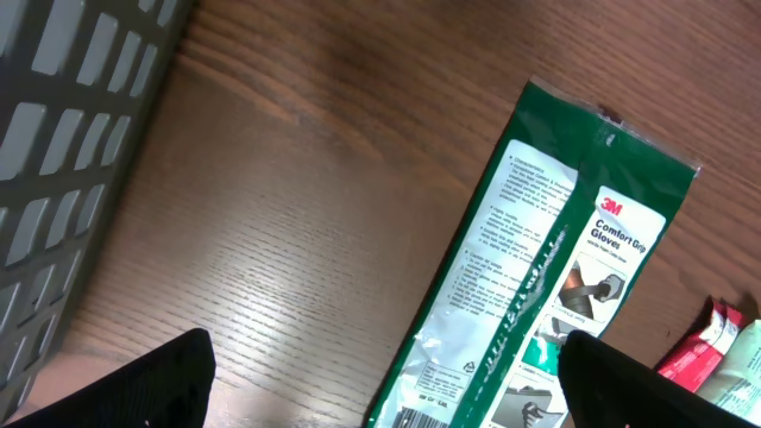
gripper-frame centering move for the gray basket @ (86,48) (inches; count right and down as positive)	(-4.1, -2.6)
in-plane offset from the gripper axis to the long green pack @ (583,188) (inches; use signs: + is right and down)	(5.2, 0.9)
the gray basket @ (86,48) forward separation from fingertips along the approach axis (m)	0.076
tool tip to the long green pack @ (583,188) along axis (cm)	16.5
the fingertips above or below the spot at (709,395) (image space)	above
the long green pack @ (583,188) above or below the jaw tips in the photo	above
